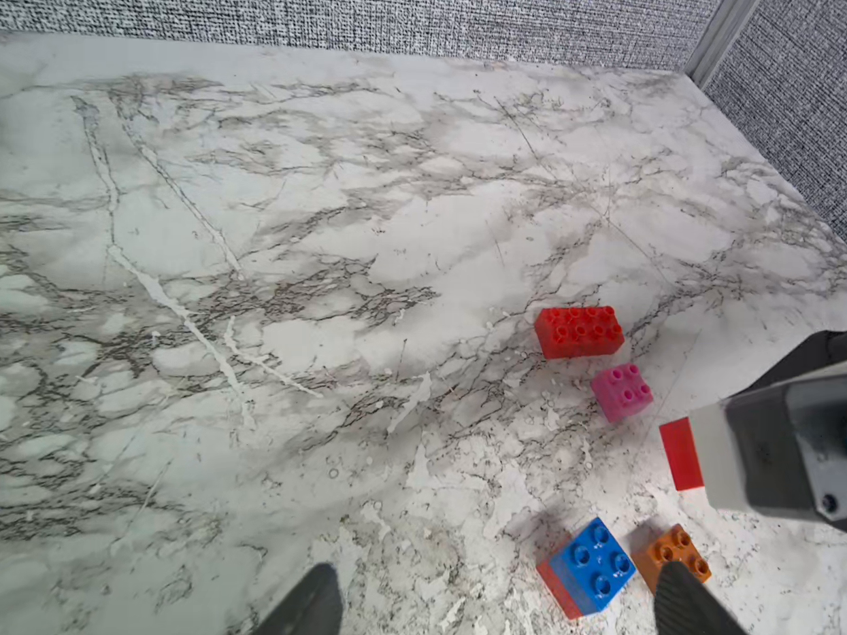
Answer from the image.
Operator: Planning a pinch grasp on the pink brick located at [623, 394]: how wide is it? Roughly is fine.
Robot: Probably around 4 centimetres.
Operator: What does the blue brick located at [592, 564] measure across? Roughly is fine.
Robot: roughly 3 centimetres
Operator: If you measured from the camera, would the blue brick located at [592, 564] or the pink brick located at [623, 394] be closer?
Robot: the blue brick
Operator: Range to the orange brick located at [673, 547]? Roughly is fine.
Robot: Roughly 27 centimetres from the viewpoint.
